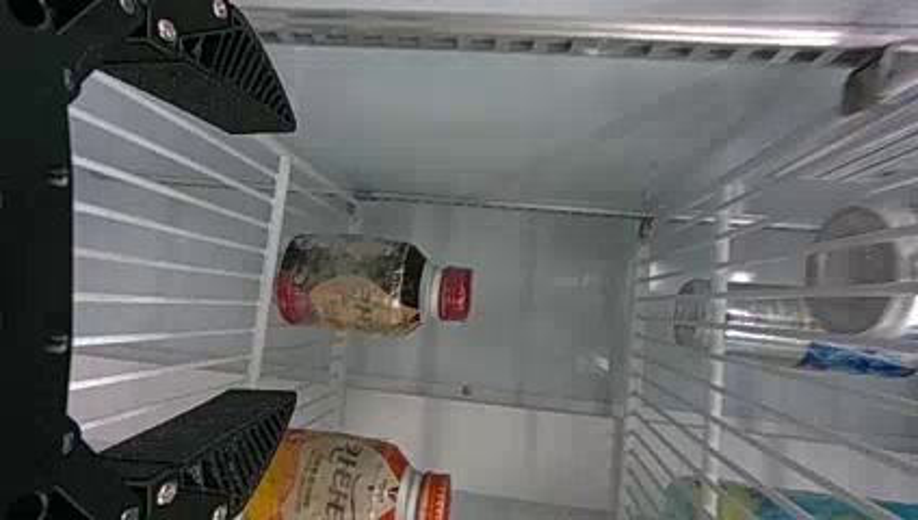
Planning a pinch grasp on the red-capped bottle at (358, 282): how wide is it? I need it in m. Best guess: 0.062 m.
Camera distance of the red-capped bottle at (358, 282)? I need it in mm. The camera is 304 mm from the red-capped bottle at (358, 282).
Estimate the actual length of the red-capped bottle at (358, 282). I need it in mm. Looks like 127 mm.
